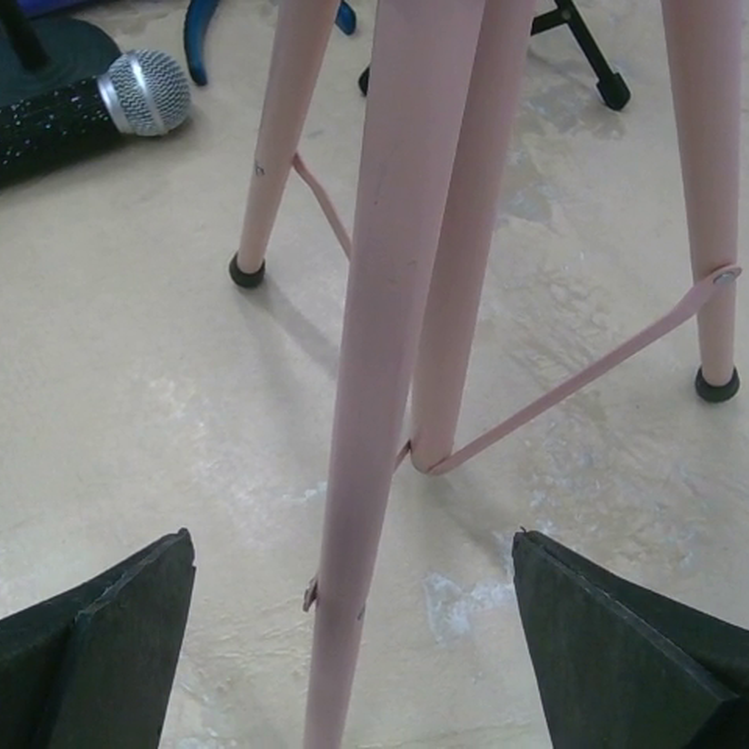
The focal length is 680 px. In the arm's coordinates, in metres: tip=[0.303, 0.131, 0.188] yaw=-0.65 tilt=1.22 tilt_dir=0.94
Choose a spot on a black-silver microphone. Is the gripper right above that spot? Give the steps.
Black-silver microphone: pixel (41, 133)
Spot straight below the gripper: (353, 552)
Gap right in the picture ≈ -0.196 m
Gap up in the picture ≈ 0.288 m
Picture right, in the arm's axes = (cos(yaw), sin(yaw)) = (cos(-0.65), sin(-0.65)) = (0.796, -0.605)
Picture up, in the arm's axes = (-sin(yaw), cos(yaw)) = (0.605, 0.796)
Move = gap right · picture right + gap up · picture up = -0.196 · (0.796, -0.605) + 0.288 · (0.605, 0.796) = (0.018, 0.348) m
Target = tip + move = (0.303, 0.131) + (0.018, 0.348) = (0.321, 0.479) m
Distance to move = √(0.018² + 0.348²) = 0.348 m
Lined up (within 0.02 m)? 0.348 ≥ 0.02, so no
